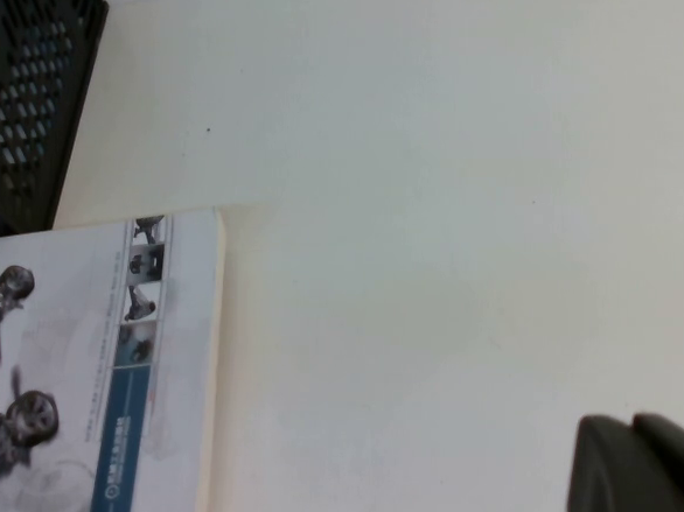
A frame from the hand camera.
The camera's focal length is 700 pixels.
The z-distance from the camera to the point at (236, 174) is 0.470 meters.
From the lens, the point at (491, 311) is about 0.380 meters away.
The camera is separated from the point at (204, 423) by 0.348 meters.
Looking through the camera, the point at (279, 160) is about 0.469 meters away.
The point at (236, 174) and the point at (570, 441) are 0.265 meters apart.
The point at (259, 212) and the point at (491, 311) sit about 0.160 meters from each other.
